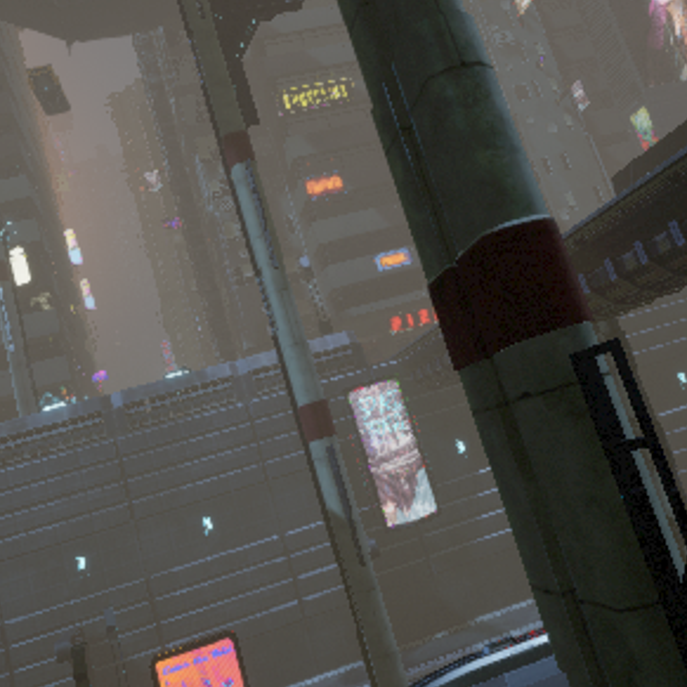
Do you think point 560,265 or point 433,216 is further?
point 433,216

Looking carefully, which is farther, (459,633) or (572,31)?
(572,31)

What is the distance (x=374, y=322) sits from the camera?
50.0 meters

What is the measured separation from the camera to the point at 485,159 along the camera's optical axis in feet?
24.8

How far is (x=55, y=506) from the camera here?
32.5 meters

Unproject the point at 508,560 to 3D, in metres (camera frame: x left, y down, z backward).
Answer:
(-7.45, 9.74, -36.00)

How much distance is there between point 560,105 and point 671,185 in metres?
42.3

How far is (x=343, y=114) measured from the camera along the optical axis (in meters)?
49.5

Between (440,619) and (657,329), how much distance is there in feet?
59.2

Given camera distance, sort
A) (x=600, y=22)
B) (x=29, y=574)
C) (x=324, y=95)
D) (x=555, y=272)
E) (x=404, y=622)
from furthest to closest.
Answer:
(x=600, y=22), (x=324, y=95), (x=404, y=622), (x=29, y=574), (x=555, y=272)

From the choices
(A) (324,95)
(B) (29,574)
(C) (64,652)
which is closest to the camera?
(C) (64,652)

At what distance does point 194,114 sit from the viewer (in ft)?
161

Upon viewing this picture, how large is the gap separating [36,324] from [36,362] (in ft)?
7.57

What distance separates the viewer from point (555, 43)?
2335 inches

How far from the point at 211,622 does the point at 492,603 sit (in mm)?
12540

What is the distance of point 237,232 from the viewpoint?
157 ft

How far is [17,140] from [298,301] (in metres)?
20.9

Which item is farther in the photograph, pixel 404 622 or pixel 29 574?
pixel 404 622

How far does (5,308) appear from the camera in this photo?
118 ft

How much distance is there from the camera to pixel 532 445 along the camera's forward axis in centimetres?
785

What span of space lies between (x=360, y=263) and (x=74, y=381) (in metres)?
19.2

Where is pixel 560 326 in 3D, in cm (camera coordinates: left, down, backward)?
(-205, -19, -732)

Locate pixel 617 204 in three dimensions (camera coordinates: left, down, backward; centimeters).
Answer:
(-614, -322, -1718)
